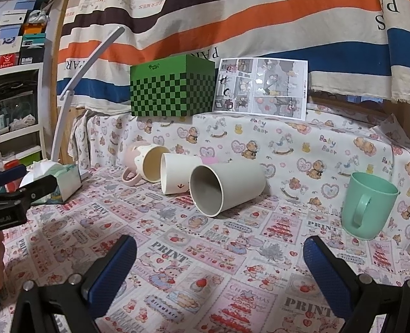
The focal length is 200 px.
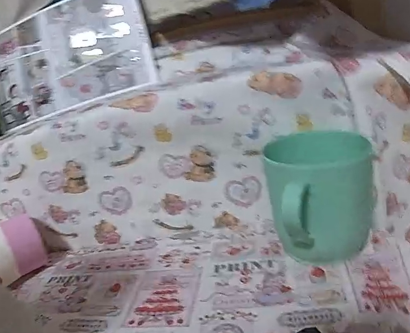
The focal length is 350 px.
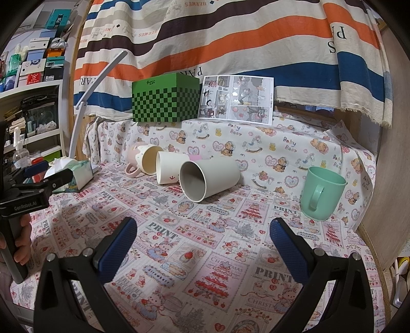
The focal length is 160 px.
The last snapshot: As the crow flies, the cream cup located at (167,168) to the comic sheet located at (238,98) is 28.8 cm.
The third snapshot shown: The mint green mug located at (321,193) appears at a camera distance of 21.6 cm.
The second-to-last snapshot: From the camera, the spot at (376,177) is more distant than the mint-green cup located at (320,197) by 8.5 cm.
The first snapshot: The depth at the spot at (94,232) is 25.1 cm.
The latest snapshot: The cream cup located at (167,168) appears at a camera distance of 33.8 cm.
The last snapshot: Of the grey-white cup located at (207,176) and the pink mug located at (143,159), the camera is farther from the pink mug.
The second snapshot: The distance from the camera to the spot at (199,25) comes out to 40.9 cm.
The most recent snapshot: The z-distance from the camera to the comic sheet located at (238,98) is 42.3 cm.
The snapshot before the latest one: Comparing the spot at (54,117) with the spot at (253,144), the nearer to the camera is the spot at (253,144).
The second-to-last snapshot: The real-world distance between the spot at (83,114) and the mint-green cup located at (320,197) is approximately 23.2 cm.
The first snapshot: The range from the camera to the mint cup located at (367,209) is 20.2 cm.
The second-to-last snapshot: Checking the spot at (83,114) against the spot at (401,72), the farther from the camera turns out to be the spot at (83,114).
